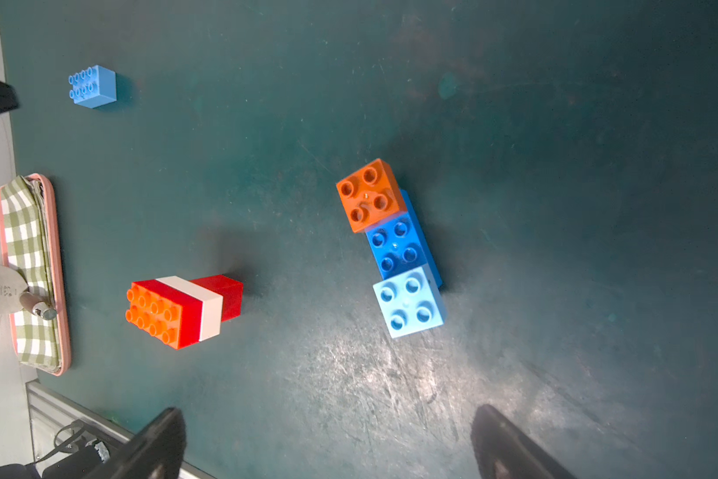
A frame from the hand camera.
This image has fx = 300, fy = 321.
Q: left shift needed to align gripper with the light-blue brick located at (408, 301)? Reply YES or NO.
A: NO
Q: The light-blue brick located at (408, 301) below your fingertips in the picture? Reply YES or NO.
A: NO.
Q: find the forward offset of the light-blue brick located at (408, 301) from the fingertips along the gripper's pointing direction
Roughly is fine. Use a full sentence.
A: Depth-wise, along the approach, the light-blue brick located at (408, 301) lies in front of the fingers by 3 inches.
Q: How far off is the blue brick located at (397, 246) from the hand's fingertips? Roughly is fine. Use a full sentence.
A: Measured at the fingertips, my distance to the blue brick located at (397, 246) is 5 inches.
